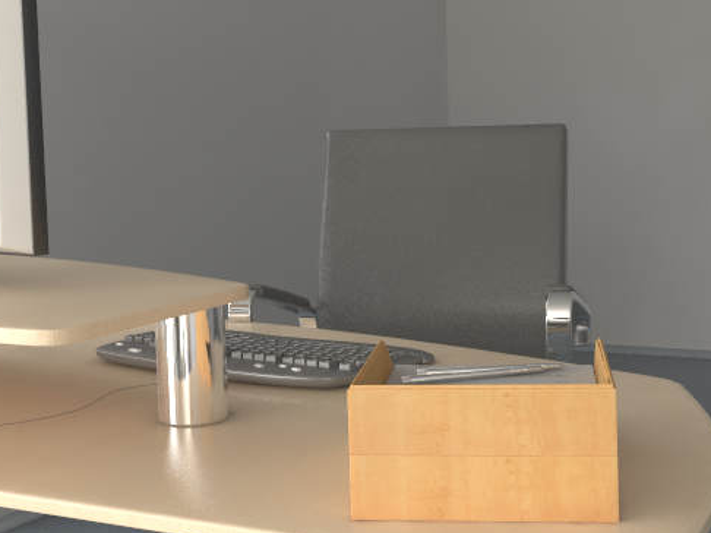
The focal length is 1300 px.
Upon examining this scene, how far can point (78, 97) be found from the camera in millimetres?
3734

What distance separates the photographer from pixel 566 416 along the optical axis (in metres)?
1.09

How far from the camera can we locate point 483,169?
8.27ft

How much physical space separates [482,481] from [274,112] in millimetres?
3649

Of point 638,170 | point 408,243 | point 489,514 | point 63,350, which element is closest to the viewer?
point 489,514

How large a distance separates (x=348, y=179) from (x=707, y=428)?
4.26 ft

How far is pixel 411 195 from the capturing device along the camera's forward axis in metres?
2.54

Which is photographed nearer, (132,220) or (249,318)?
(249,318)

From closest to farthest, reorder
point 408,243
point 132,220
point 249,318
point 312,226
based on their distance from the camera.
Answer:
point 249,318, point 408,243, point 132,220, point 312,226

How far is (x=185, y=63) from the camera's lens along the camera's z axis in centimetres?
418

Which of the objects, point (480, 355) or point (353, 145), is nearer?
point (480, 355)

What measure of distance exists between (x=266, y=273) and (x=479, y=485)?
357 centimetres

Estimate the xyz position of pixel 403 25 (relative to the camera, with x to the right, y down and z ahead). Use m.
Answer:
(0.20, -1.04, 5.53)

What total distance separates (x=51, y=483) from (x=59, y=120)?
8.33 ft

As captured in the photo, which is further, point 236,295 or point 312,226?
point 312,226

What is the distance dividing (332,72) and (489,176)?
259 centimetres

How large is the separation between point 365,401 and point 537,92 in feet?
15.7

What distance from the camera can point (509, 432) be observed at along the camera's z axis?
1097 mm

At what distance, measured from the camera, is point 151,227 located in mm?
4053

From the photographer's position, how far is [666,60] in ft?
17.9

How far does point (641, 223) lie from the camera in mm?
5593

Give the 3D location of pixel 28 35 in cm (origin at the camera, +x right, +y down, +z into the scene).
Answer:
(-36, -25, 141)

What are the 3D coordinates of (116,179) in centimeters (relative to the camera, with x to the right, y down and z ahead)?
(-72, -26, 390)
